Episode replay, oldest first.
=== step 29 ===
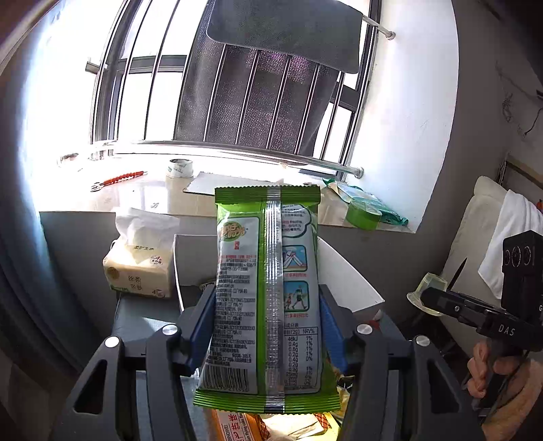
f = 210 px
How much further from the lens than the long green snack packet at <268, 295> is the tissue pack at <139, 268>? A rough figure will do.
Roughly 0.20 m farther from the camera.
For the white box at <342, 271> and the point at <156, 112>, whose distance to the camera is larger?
the point at <156, 112>
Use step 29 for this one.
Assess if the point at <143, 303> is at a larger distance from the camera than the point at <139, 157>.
No.
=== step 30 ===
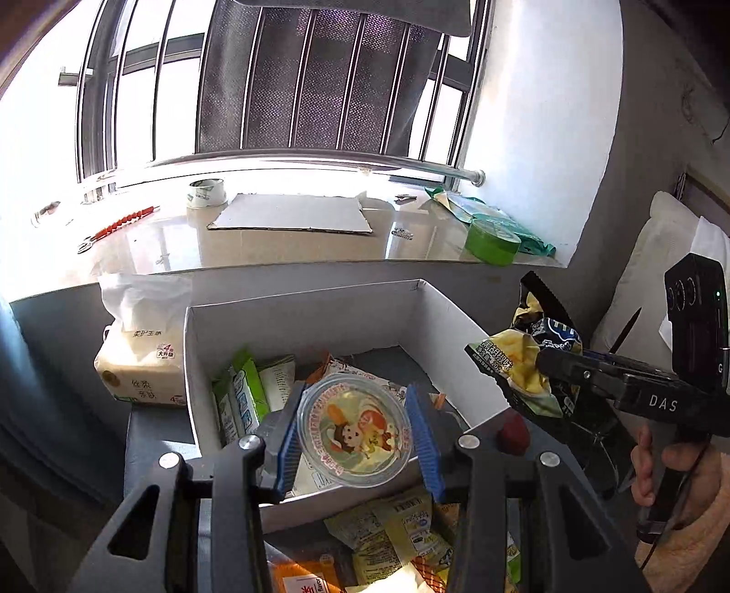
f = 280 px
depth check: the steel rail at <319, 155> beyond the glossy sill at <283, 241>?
Yes.
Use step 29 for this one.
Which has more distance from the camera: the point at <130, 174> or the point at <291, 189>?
The point at <130, 174> is further away.
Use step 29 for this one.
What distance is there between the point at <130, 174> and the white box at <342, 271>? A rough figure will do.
About 0.63 m, straight-line.
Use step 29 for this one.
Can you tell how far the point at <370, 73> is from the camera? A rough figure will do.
The point at <370, 73> sits about 0.74 m away.
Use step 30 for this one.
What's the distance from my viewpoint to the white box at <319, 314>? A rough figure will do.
That's 0.32 m.
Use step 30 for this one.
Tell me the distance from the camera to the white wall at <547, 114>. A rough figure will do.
It's roughly 0.48 m from the lens.
